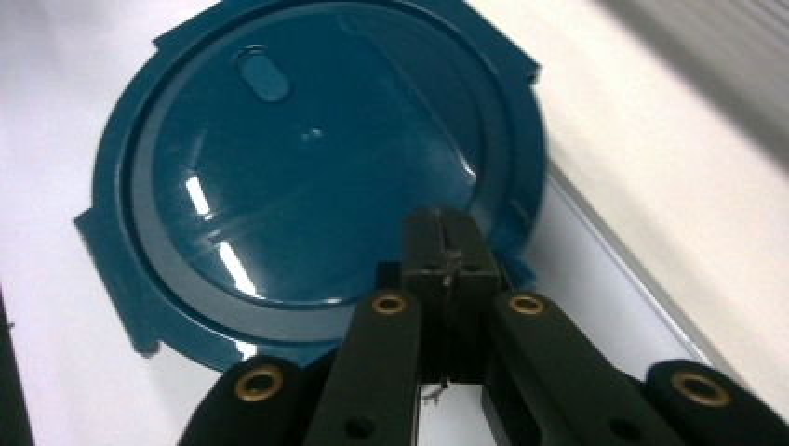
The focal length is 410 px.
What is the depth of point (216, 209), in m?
0.12
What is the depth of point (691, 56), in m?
0.19
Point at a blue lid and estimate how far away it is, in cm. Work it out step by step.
Pixel: (317, 116)
Edges: (95, 185), (540, 185)
Apparent span = 540 - 95 = 445 px
Physical span ≈ 13.1 cm
Distance from the camera = focal length × physical span / apparent span = 410 × 13.1 / 445 = 12.1 cm
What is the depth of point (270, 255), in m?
0.11
